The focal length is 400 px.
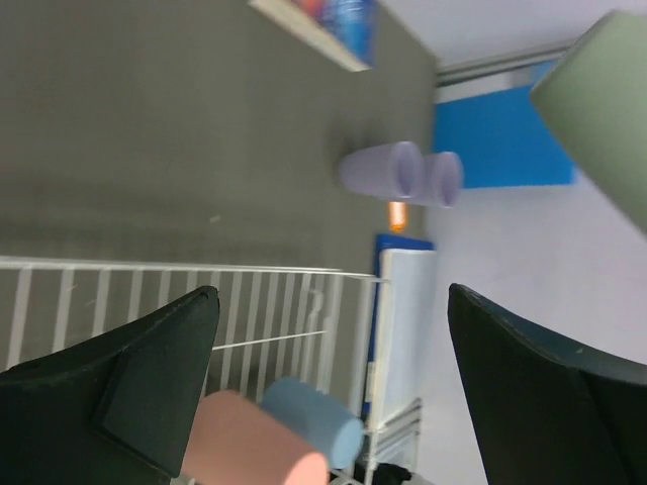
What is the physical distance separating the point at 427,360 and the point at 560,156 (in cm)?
49.5

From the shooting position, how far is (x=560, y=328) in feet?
2.35

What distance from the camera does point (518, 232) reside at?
30.43 inches

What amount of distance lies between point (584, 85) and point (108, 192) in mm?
363

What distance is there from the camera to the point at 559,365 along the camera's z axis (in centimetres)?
7.5

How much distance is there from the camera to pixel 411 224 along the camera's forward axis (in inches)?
31.42

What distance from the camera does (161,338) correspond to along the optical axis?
102 mm

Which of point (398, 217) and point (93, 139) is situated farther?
point (398, 217)

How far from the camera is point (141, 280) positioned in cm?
38.1

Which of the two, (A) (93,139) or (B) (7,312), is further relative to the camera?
(A) (93,139)

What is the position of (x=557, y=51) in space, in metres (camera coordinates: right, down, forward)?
(0.426, -0.358, 0.727)

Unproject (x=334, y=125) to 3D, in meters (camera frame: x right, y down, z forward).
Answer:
(0.008, -0.175, 0.589)

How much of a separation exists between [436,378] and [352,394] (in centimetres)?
27.8

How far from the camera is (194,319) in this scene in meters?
0.12

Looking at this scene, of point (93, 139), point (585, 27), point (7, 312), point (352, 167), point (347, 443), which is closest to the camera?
point (7, 312)

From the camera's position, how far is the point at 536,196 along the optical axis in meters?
0.76

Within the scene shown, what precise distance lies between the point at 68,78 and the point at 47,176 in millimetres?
84

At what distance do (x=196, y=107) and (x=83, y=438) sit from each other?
39.9 cm

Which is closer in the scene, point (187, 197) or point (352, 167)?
point (187, 197)

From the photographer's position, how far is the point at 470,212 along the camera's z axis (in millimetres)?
836

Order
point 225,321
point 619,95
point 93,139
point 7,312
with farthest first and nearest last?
point 225,321 > point 93,139 > point 7,312 > point 619,95

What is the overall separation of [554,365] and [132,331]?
0.312 feet

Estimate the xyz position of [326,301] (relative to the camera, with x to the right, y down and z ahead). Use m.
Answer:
(-0.004, 0.089, 0.602)
